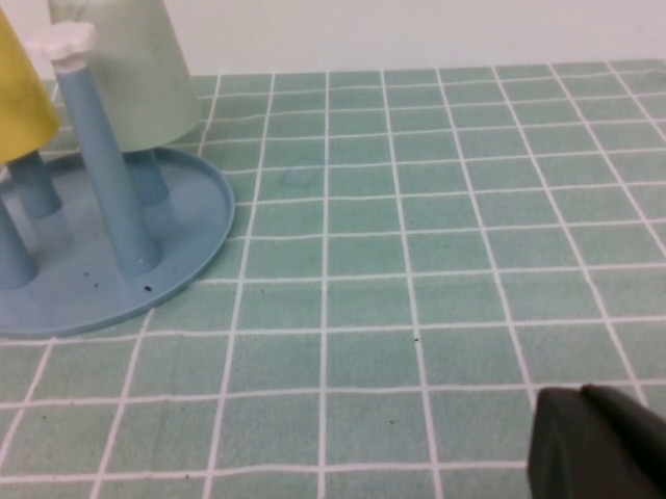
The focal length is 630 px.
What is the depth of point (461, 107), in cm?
45.8
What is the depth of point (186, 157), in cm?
41.4
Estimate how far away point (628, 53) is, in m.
0.50
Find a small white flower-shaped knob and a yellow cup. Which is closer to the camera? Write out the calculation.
Small white flower-shaped knob: at (63, 44), depth ≈ 25.8 cm
Yellow cup: at (28, 114), depth ≈ 32.8 cm
Depths: 25.8 < 32.8
Answer: small white flower-shaped knob
